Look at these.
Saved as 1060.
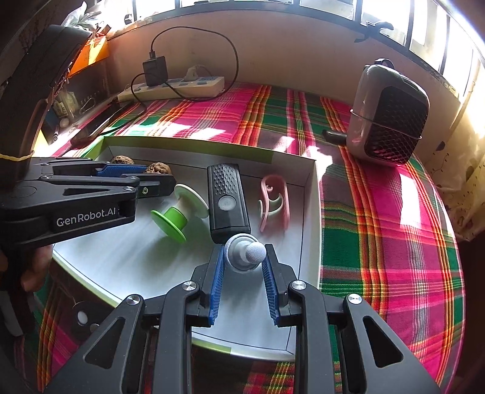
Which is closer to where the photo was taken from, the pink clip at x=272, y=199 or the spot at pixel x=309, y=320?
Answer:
the spot at pixel x=309, y=320
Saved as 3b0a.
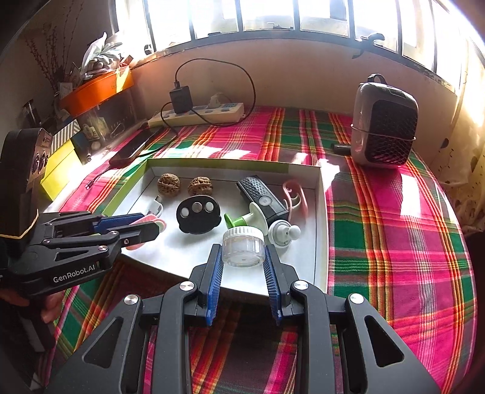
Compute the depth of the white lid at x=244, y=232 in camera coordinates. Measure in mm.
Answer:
roughly 111 mm
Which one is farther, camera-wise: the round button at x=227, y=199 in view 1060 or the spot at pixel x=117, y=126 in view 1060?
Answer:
the spot at pixel x=117, y=126 in view 1060
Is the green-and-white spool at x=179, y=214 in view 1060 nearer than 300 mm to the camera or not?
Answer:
yes
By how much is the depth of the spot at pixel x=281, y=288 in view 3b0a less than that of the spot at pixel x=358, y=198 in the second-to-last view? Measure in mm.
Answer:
95 mm
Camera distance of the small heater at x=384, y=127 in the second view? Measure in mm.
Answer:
roughly 185 mm
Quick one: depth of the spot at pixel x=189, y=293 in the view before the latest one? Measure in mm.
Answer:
roughly 72 mm
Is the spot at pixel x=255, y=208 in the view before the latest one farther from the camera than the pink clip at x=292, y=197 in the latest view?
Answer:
no
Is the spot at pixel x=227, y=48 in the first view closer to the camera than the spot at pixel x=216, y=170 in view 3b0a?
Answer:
no
